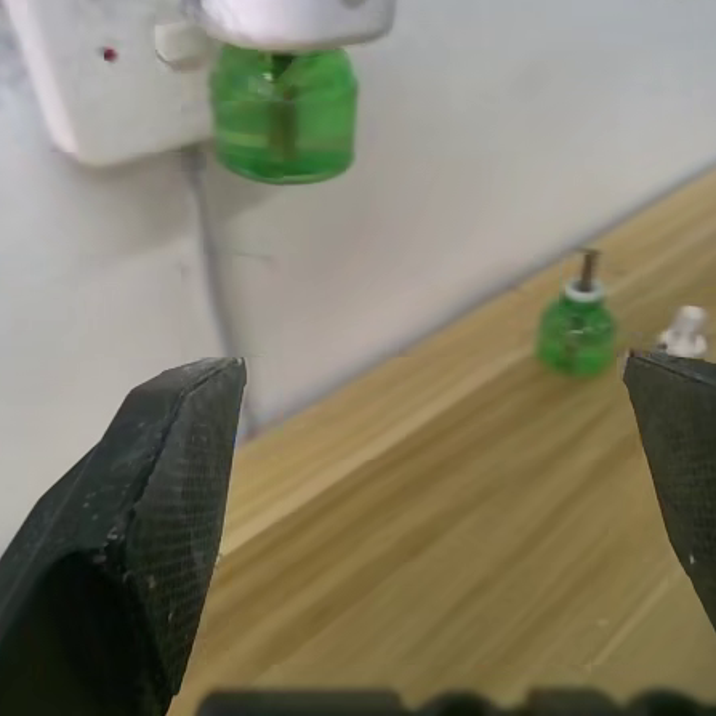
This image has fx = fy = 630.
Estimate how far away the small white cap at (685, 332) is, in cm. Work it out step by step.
Real size: about 2.3 cm
Endpoints: (662, 332), (703, 332)
Size in pixels = 703 - 662 = 41 px
Depth = focal length * real size / size in pixels = 630 * 2.3 / 41 = 35.3 cm
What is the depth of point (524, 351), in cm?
38.3
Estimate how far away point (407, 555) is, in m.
0.28
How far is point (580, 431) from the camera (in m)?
0.33
